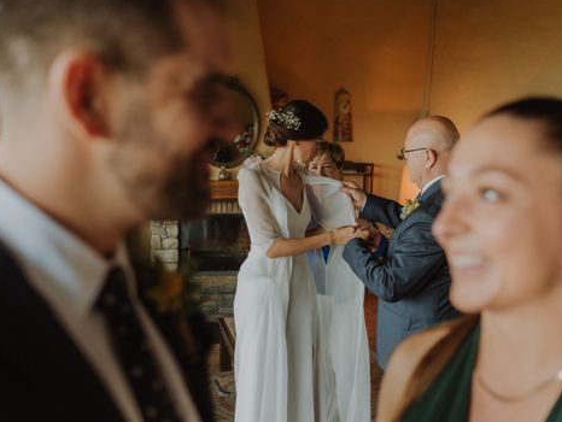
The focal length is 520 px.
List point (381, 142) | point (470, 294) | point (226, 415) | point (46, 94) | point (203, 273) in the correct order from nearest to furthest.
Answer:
point (46, 94) < point (470, 294) < point (226, 415) < point (203, 273) < point (381, 142)

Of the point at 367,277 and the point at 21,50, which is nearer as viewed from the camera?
the point at 21,50

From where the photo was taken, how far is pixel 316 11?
7347 mm

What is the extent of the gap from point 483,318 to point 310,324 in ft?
4.60

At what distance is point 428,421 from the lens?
3.60 feet

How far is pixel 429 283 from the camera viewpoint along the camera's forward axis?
86.8 inches

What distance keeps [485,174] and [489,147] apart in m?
0.05

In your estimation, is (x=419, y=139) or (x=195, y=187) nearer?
(x=195, y=187)

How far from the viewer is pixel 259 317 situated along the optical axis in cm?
239

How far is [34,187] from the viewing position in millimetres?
583

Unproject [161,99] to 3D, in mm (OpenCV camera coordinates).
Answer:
(-131, -121, 576)

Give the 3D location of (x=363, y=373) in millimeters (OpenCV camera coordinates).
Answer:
(448, 882, 2826)

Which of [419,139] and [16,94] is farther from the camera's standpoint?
[419,139]

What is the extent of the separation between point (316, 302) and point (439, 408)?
4.72 ft

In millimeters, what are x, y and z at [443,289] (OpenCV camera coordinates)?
(682, 333, 2204)

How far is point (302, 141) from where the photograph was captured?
247 centimetres

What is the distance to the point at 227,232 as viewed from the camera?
250 inches

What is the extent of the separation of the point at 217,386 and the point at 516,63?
12.8 ft

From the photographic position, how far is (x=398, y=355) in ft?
3.97

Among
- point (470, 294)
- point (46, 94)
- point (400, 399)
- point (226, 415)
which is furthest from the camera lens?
point (226, 415)

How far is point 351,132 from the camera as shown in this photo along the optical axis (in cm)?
756

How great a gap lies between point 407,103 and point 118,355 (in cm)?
726

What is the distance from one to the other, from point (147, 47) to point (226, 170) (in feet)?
18.2
